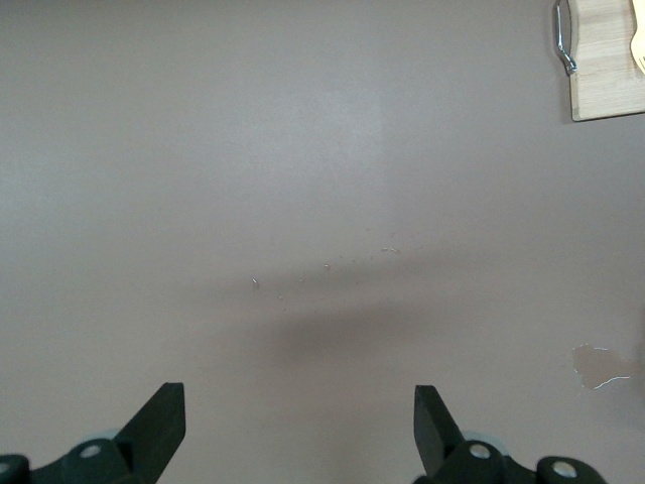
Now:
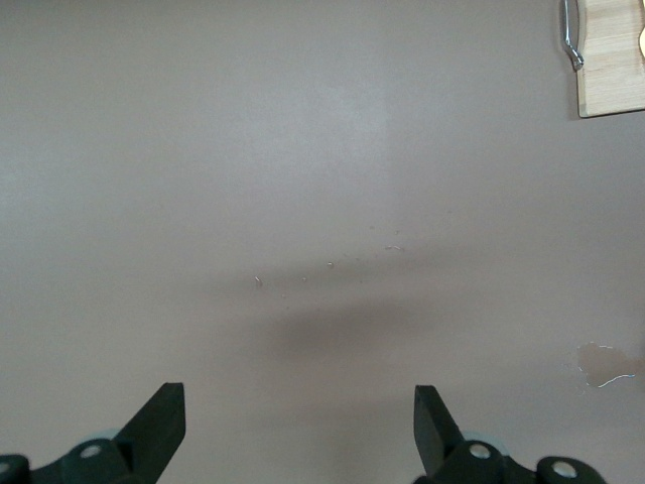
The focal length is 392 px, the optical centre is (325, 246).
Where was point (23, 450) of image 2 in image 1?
[23, 450]
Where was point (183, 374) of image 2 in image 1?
[183, 375]
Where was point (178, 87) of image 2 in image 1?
[177, 91]
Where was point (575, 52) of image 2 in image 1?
[568, 57]
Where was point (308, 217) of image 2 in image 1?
[305, 219]
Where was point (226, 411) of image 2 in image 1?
[223, 412]
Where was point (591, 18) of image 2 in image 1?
[583, 24]
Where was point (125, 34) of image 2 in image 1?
[124, 39]
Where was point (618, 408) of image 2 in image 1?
[613, 410]
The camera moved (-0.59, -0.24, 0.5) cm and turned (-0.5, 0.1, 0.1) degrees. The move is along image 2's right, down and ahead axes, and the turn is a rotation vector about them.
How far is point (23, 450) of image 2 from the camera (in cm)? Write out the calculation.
In image 1: (23, 450)
Lens distortion: small
With the camera's turn undone = (23, 450) rotated by (0.5, -0.1, -0.1) degrees = (24, 446)
Parallax in y = 446 − 450 = -4 px, too small to triangulate
Depth ≈ 59.4 cm
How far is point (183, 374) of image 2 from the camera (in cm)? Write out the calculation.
In image 1: (183, 375)
Lens distortion: small
With the camera's turn undone = (183, 375) rotated by (0.5, -0.1, -0.1) degrees = (183, 372)
Parallax in y = 372 − 374 = -2 px, too small to triangulate
Depth ≈ 57.1 cm
